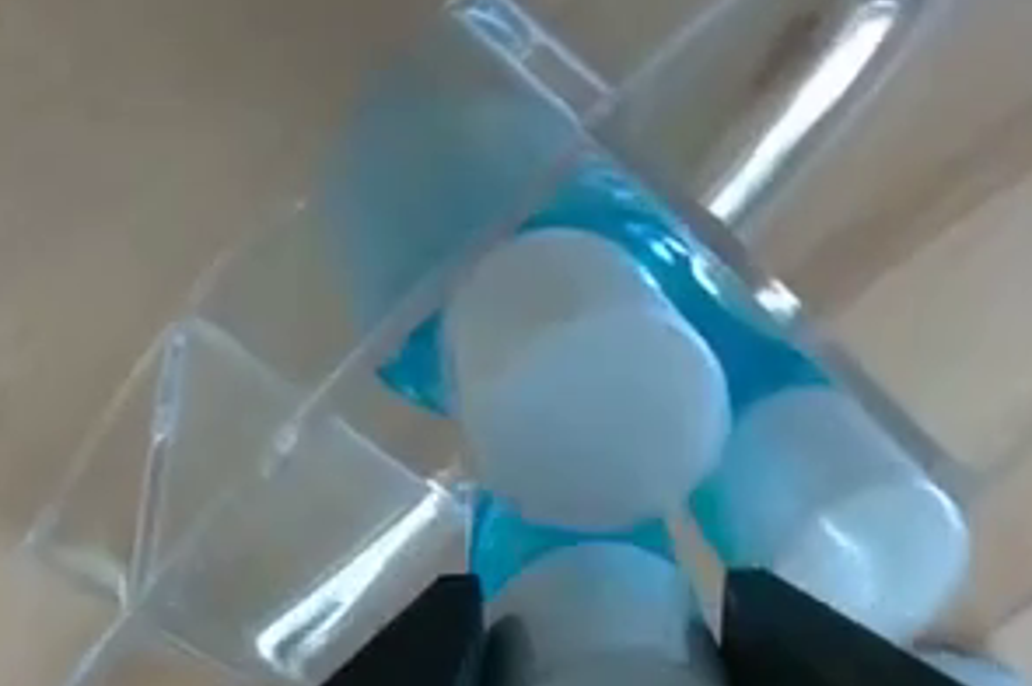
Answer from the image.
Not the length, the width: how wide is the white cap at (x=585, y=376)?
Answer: The width of the white cap at (x=585, y=376) is 3 cm.
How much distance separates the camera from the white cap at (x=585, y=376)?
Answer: Seen from the camera, the white cap at (x=585, y=376) lies at a depth of 10 cm.
